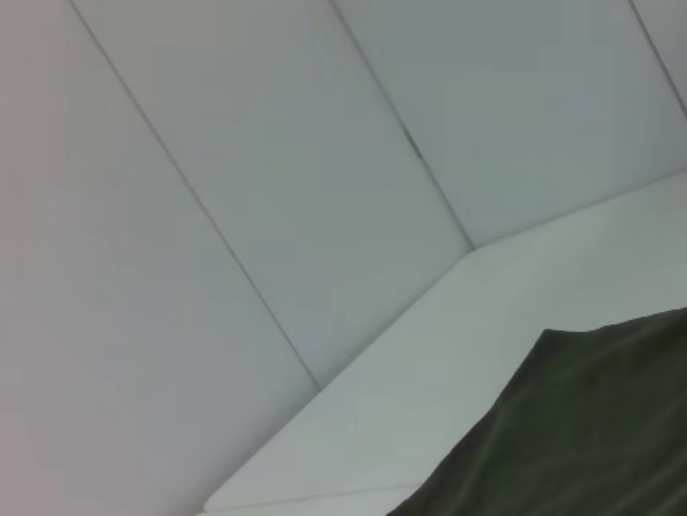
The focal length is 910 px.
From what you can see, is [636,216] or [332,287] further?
[332,287]

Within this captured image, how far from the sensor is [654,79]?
109.2 centimetres

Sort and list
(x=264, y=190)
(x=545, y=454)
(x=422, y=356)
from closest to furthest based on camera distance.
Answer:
(x=545, y=454) → (x=422, y=356) → (x=264, y=190)

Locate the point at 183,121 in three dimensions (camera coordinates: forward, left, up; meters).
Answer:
(1.148, 0.196, 0.168)

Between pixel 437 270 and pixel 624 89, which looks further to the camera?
pixel 437 270

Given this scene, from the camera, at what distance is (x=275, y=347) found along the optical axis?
117.2cm

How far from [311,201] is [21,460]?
496mm

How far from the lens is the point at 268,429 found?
44.81 inches

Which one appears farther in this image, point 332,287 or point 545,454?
point 332,287

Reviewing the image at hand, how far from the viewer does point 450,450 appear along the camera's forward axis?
74.8 centimetres

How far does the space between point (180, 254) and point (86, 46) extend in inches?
10.28

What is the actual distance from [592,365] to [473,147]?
0.643 metres

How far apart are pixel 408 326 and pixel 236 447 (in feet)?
0.898

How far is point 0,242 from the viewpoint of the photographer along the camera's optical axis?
3.236ft

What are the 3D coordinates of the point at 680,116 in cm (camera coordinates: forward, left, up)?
(109.4, -40.8, 17.2)

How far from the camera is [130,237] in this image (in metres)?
1.078

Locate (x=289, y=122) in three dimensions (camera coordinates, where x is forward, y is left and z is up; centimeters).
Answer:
(124.8, 7.3, 18.3)

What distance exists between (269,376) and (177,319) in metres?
0.142

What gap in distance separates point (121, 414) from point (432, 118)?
0.609 m

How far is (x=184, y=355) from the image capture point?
3.583 ft

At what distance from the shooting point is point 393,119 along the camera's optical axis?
137.0cm

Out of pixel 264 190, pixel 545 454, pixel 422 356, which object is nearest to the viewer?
pixel 545 454

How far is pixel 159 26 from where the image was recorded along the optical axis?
115.0 centimetres
